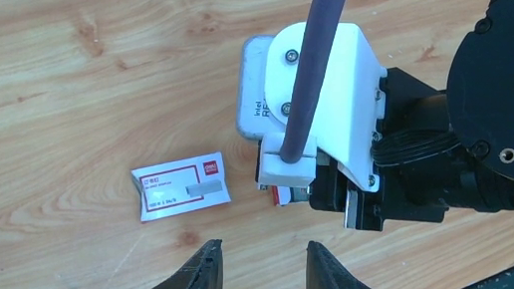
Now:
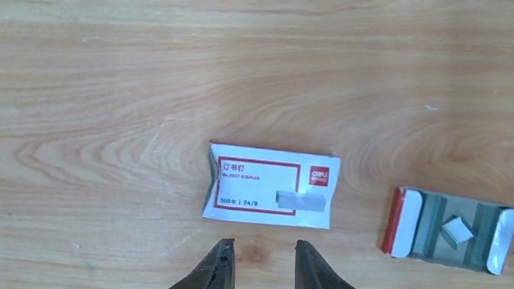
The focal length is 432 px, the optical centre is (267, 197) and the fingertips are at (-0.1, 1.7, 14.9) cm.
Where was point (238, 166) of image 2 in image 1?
[154, 179]
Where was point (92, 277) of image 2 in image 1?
out of view
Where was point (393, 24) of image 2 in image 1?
[225, 59]
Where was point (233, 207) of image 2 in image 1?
[160, 207]
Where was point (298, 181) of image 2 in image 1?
[198, 176]
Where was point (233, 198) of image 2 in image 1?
[158, 201]
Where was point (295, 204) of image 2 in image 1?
[201, 191]
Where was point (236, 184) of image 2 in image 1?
[157, 191]
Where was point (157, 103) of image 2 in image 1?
[86, 158]
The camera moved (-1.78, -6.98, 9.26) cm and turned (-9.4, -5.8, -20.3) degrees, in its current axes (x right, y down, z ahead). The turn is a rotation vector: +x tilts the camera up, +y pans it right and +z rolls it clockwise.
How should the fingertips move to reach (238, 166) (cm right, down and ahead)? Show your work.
Same point in image 1: (154, 179)
Lens distortion: small
Corrected for the turn = (154, 179) rotated by (9.4, 5.8, 20.3) degrees = (222, 78)
Shift in y = 78 - 166 = -88 px
Pixels from centre = 78 - 197 = -119 px
Depth = (focal length · move down - pixels from centre · move ahead) / shift = (432 · (-6.98) - (-119) · 9.26) / (-88) = (-3015.36 - (-1101.94)) / (-88) = -1913.42 / (-88) = 21.7 cm
Right of the camera = (x - centre x) · depth / focal length = (238 - 267) · 21.7 / 432 = -1.5 cm
Down from the camera = (y - centre y) · depth / focal length = (166 - 197) · 21.7 / 432 = -1.6 cm
Offset = (right, down, depth) - fingertips = (-1.5, -1.6, 21.7) - (-0.1, 1.7, 14.9) = (-1.4, -3.3, 6.8) cm
Between the fingers? no
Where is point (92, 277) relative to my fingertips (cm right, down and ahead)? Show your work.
Same point in image 1: out of view, so can't triangulate
Depth by eye ≈ 23.2 cm
Right of the camera = (x - centre x) · depth / focal length = (92 - 267) · 23.2 / 432 = -9.4 cm
Down from the camera = (y - centre y) · depth / focal length = (277 - 197) · 23.2 / 432 = 4.3 cm
Offset = (right, down, depth) - fingertips = (-9.4, 4.3, 23.2) - (-0.1, 1.7, 14.9) = (-9.3, 2.6, 8.3) cm
Between the fingers? no
